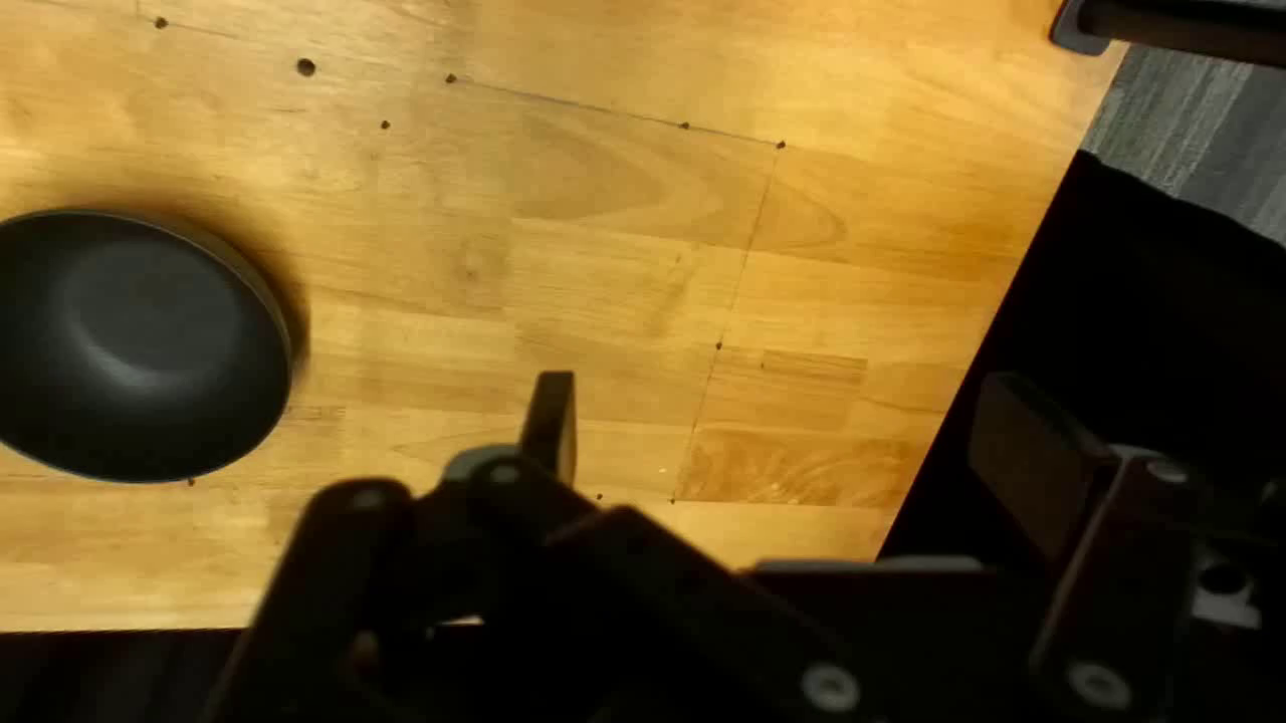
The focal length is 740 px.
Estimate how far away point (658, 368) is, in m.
0.525
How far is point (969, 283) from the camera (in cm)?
54.3
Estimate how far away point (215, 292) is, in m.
0.427
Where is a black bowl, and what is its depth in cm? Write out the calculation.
Pixel: (145, 337)
Opposite edges: (146, 221), (146, 481)
Apparent size = 481 − 221 = 260 px
Actual size ≈ 14.9 cm
Distance from the camera = focal length × actual size ÷ apparent size = 740 × 14.9 ÷ 260 = 42.4 cm
